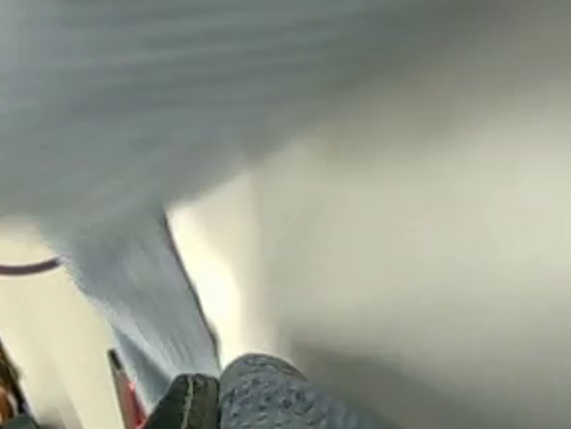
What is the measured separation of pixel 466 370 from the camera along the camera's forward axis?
0.843 feet

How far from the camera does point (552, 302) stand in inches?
8.40

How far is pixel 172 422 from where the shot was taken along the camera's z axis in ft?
0.363

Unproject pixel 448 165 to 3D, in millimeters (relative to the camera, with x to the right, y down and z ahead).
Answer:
(46, -13, 227)

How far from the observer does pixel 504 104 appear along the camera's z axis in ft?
0.660

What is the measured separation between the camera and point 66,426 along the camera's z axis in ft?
8.147

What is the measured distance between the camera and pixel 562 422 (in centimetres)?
22.6

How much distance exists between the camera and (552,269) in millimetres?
209

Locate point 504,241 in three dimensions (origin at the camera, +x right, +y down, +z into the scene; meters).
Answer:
(0.060, 0.008, 0.219)

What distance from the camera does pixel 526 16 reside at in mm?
186

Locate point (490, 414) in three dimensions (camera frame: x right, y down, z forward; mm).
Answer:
(66, 65, 254)

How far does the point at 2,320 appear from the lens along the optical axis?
107.76 inches
